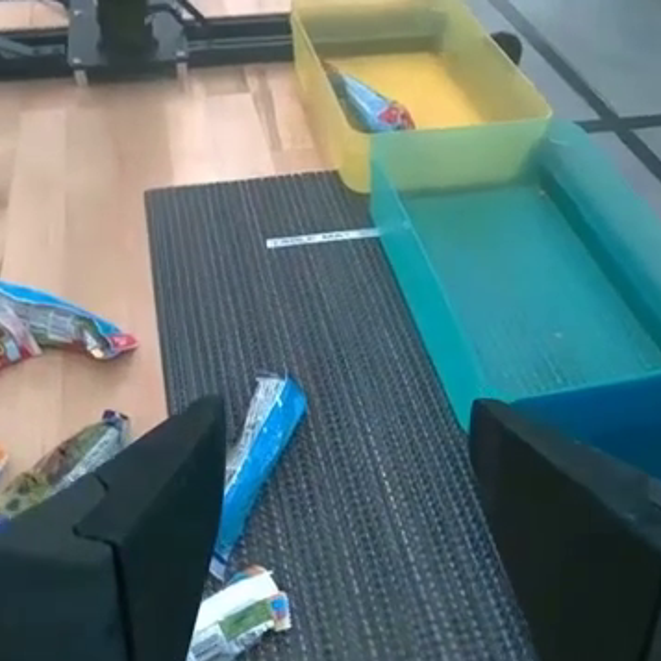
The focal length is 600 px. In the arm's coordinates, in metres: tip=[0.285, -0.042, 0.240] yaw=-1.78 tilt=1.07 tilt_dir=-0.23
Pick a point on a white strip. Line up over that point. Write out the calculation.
White strip: at (352, 234)
Where the gripper would land: below the image
Gap right in the image ≈ 0.047 m
Gap up in the image ≈ 0.338 m
Image right, in the arm's axes = (cos(yaw), sin(yaw)) = (cos(-1.78), sin(-1.78)) = (-0.208, -0.978)
Image up, in the arm's axes = (-sin(yaw), cos(yaw)) = (0.978, -0.208)
Move = gap right * image right + gap up * image up = 0.047 * (-0.208, -0.978) + 0.338 * (0.978, -0.208) = (0.321, -0.116) m
Goal = tip + move = (0.285, -0.042) + (0.321, -0.116) = (0.606, -0.158) m
Length of the move = sqrt(0.321^2 + (-0.116)^2) = 0.341 m
Lined up already (within 0.02 m)? 0.341 >= 0.02, so no
